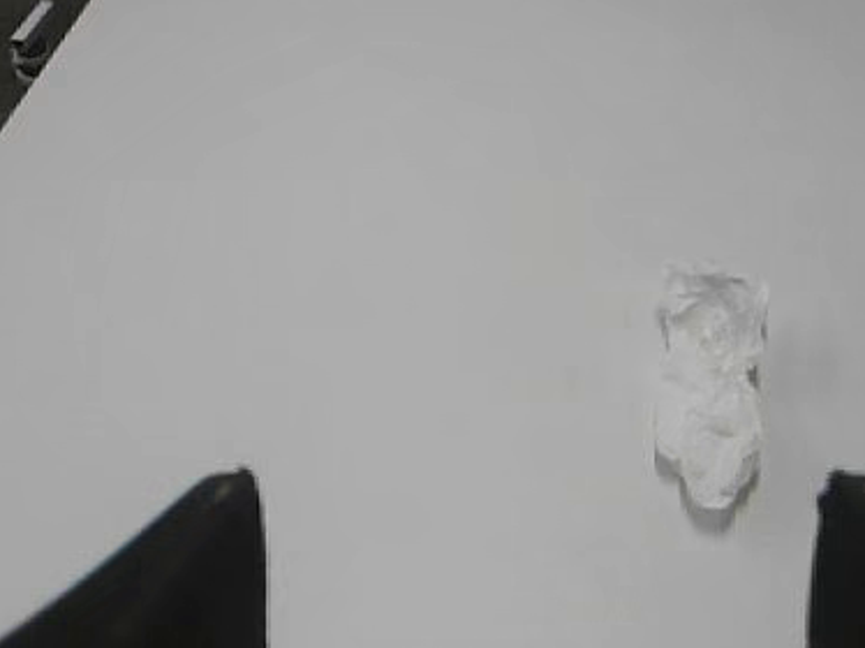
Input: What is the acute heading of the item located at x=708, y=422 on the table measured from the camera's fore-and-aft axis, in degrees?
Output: 14
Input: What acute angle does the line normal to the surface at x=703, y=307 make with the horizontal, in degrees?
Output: 60
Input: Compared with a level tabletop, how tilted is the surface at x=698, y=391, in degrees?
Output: 14
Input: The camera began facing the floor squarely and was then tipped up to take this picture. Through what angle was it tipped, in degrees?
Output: 40
